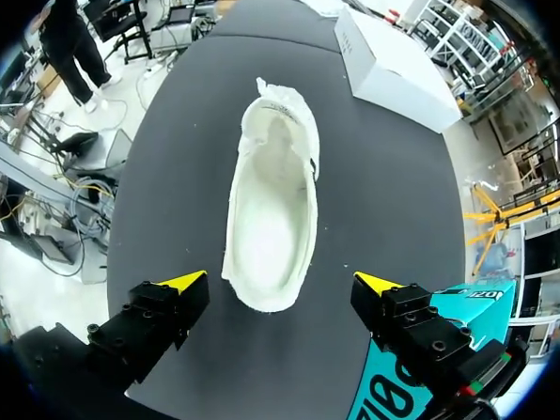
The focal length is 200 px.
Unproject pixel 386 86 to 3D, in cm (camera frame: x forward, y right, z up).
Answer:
(29.5, 21.0, 24.2)

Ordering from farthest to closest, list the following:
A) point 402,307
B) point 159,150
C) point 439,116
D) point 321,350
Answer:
point 439,116, point 159,150, point 321,350, point 402,307

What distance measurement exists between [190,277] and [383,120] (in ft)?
1.398

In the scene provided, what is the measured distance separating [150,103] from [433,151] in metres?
0.619

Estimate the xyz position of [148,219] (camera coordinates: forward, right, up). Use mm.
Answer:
(233, -181, -14)

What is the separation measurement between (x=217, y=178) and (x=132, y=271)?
0.603 ft

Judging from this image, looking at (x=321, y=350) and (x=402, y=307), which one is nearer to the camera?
(x=402, y=307)

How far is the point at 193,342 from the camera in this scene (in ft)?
0.671

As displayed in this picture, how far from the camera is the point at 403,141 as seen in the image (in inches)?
13.43

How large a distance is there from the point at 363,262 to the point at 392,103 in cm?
33.7

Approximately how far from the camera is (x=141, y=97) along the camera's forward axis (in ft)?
3.561

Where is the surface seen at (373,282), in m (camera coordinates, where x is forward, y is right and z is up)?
(0.088, 0.047, -0.037)

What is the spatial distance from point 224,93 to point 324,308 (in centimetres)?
37.8

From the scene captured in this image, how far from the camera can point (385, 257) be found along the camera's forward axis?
274 millimetres

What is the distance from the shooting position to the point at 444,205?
1.070ft

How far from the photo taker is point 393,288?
0.245 feet

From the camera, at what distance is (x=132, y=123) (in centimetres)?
102.6

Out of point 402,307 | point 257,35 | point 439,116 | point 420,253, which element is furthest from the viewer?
point 257,35

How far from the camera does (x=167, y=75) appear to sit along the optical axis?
29.4 cm

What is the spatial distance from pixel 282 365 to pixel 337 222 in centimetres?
22.2

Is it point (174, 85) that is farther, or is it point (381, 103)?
point (381, 103)

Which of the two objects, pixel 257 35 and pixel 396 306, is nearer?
pixel 396 306

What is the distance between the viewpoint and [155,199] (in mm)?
240
